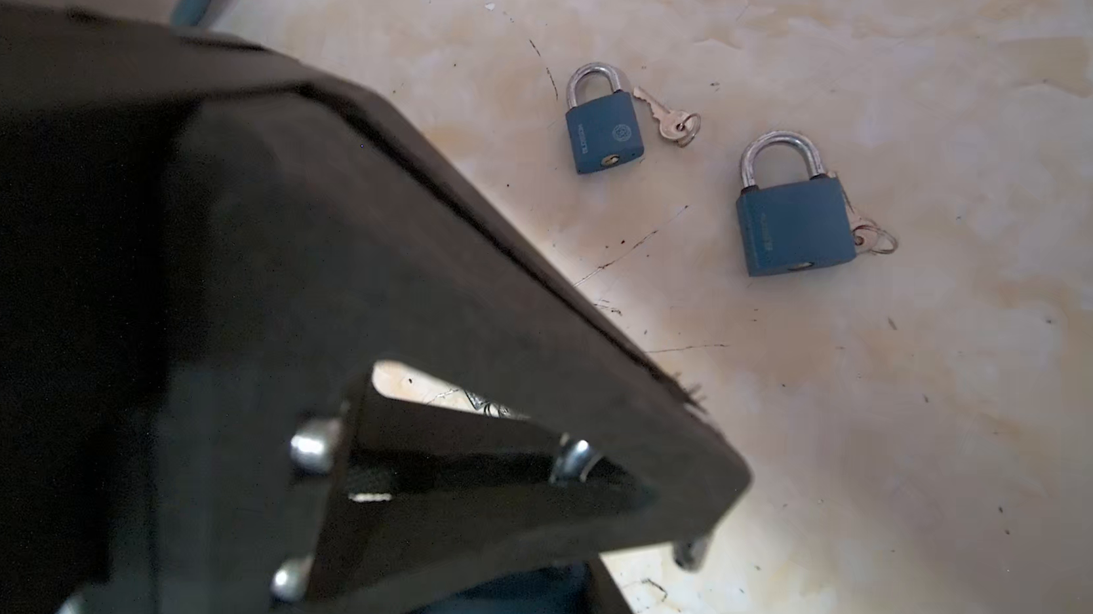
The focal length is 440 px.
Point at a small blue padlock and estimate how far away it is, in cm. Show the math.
Position in the image: (606, 141)
Edge pixels: (567, 123), (633, 107)
Size in the image = √((633 - 567)² + (123 - 107)²) = 68 px
Actual size ≈ 3.6 cm
Depth = focal length × actual size / size in the image = 440 × 3.6 / 68 = 23.3 cm
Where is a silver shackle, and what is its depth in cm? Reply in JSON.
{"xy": [781, 136], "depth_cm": 23.5}
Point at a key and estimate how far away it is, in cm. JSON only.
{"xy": [676, 122], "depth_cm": 25.0}
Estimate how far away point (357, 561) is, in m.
0.060
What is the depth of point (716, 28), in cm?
25.6
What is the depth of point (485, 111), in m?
0.286
